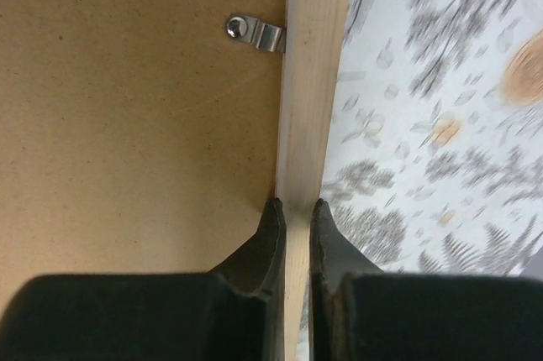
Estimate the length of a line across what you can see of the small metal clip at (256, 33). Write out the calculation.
Physical size ≈ 1.9 cm
Edge pixels: (226, 22), (284, 44)
Size in the image = √((284 - 226)² + (44 - 22)²) = 62 px
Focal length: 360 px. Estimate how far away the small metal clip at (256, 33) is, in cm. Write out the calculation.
Depth = focal length · physical size / size in the image = 360 · 1.9 / 62 = 11.0 cm
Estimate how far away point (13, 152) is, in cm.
11.1
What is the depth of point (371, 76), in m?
0.140
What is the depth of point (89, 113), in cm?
11.1
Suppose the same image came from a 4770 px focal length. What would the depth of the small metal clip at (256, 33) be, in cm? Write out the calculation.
Depth = focal length · physical size / size in the image = 4770 · 1.9 / 62 = 146.2 cm
